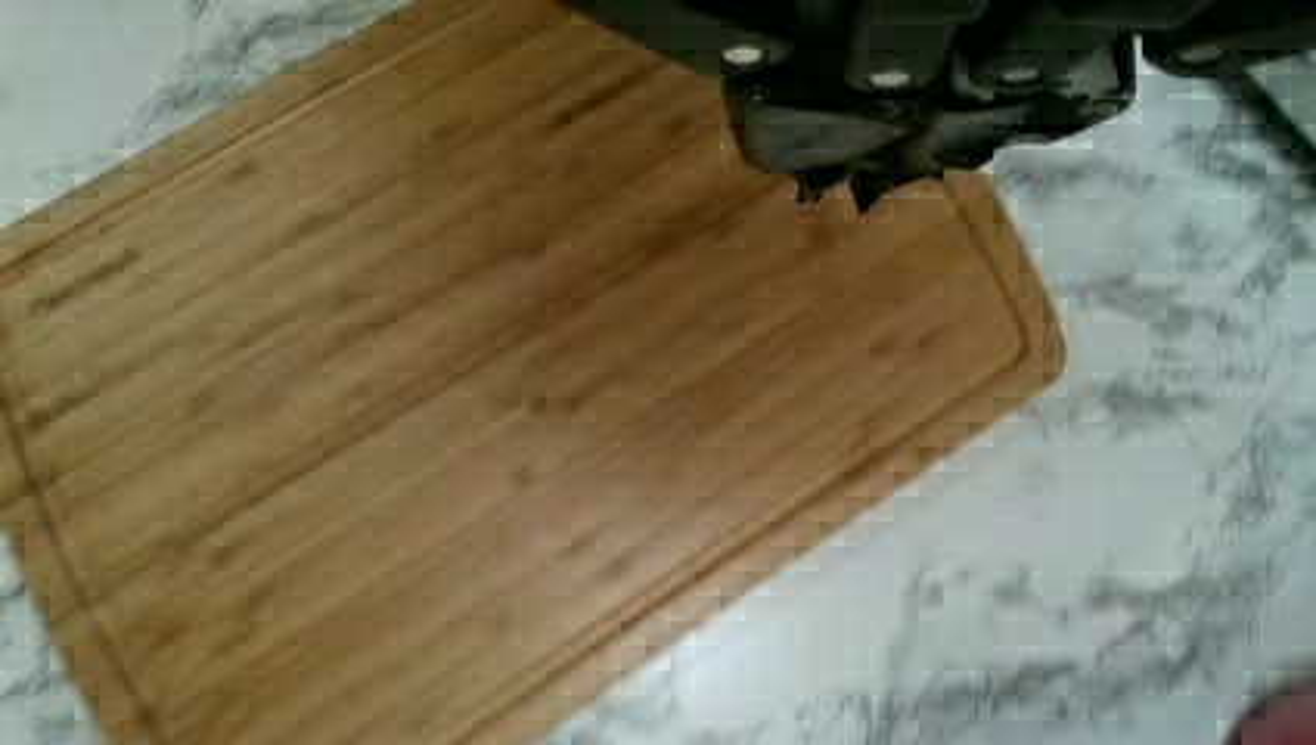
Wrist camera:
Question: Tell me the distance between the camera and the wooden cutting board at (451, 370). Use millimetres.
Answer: 401 millimetres.

